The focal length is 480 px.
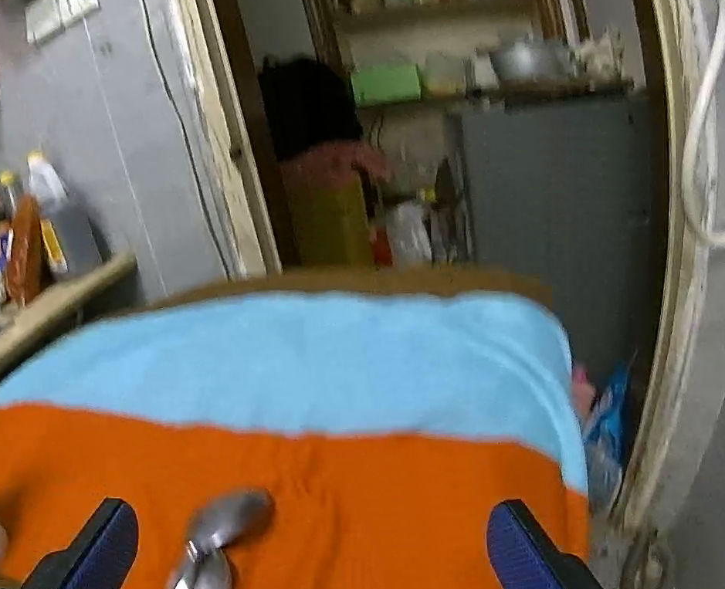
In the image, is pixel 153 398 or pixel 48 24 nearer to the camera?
pixel 153 398

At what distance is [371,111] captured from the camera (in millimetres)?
1851

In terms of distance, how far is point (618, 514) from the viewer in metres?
0.895

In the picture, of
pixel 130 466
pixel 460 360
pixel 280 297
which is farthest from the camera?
pixel 280 297

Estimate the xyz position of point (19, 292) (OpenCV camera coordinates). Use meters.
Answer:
(-0.595, -0.028, 0.677)

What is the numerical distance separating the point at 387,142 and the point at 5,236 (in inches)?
58.57

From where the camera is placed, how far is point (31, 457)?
0.276m

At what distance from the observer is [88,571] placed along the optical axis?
0.068 m

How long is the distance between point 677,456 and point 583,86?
80.3 centimetres

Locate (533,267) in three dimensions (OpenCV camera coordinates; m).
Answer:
(0.395, -0.072, 1.054)

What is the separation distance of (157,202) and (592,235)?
90.5 centimetres

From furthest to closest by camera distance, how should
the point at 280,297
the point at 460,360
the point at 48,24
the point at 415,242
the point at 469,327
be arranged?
the point at 415,242, the point at 48,24, the point at 280,297, the point at 469,327, the point at 460,360

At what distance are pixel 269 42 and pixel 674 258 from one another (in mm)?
1691

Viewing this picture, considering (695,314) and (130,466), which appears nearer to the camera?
(130,466)

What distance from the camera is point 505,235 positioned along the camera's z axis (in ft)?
3.379

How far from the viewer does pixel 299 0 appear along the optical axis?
1635mm

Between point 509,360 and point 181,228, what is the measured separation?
2.055 ft

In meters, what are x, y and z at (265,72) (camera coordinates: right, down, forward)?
(-0.336, -0.856, 1.637)

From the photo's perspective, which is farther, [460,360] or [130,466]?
[460,360]

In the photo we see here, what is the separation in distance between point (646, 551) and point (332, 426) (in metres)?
0.938

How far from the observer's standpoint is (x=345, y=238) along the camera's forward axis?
1.628m

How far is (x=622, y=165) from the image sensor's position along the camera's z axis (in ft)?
3.019

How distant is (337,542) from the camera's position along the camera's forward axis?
0.202m
